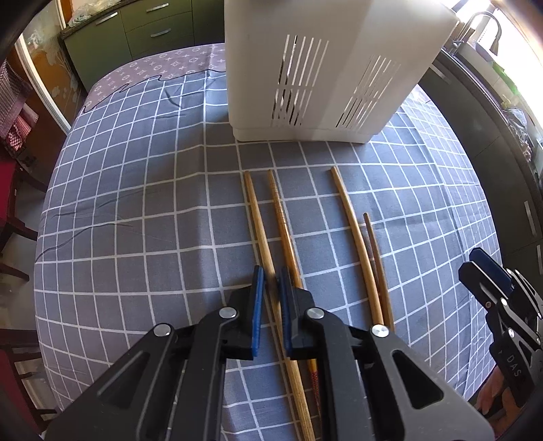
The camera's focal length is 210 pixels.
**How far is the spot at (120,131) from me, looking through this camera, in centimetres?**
Somewhere near 15.9 centimetres.

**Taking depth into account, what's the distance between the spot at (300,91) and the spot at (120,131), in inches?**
About 7.0 inches apart.

